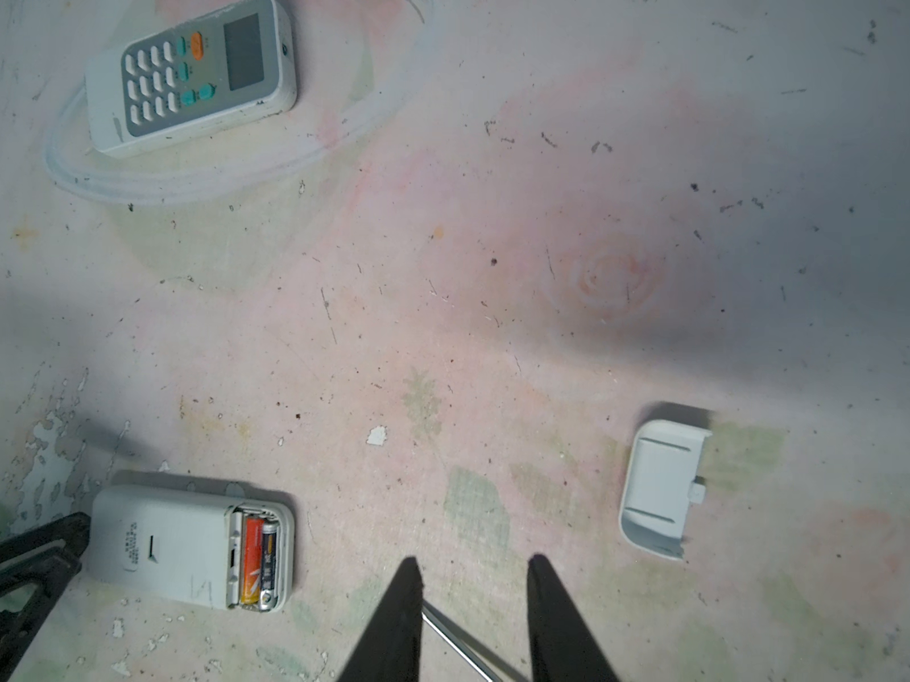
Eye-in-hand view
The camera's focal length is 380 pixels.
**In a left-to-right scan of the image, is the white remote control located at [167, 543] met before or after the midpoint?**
Before.

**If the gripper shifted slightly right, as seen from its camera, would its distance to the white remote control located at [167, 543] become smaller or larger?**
Larger.

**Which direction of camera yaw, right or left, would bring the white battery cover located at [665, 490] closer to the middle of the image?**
Right.

